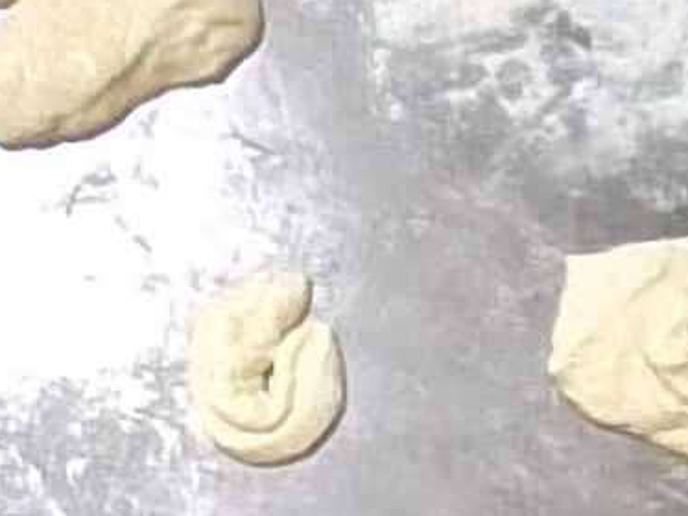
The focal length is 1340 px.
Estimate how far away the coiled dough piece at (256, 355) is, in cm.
50.1
